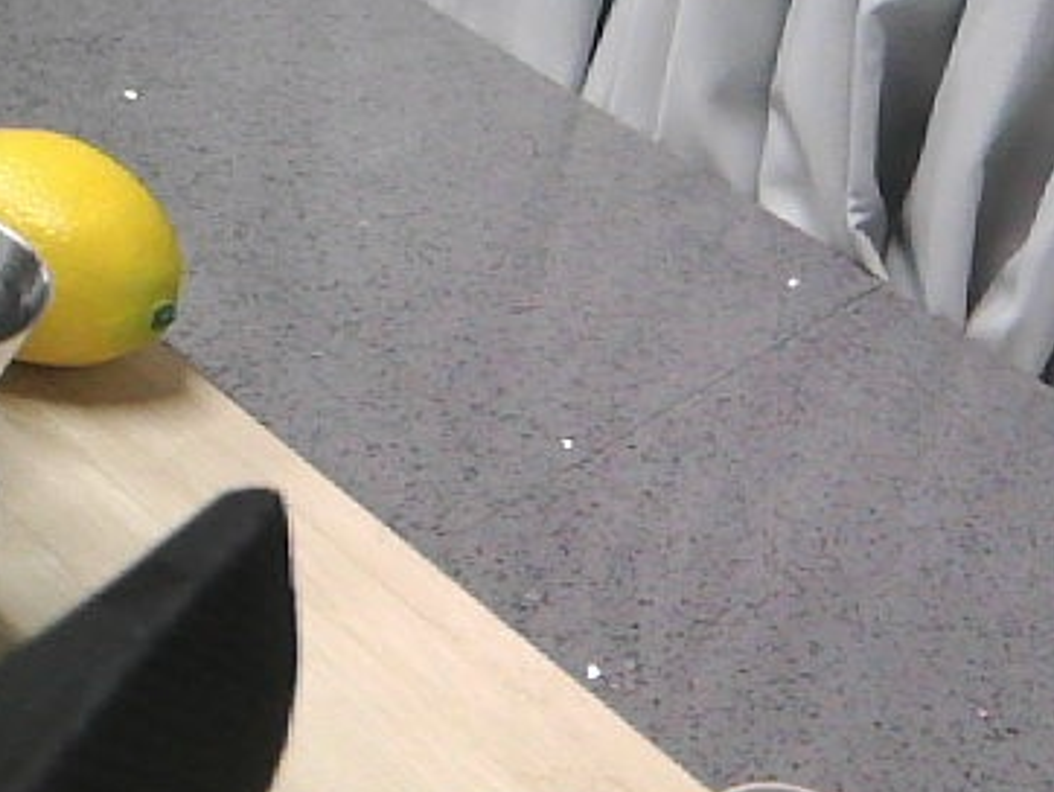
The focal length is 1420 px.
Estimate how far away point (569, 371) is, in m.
0.548
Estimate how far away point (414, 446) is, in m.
0.483
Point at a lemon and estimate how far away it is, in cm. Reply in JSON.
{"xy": [106, 240], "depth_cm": 40.6}
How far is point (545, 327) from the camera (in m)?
0.569
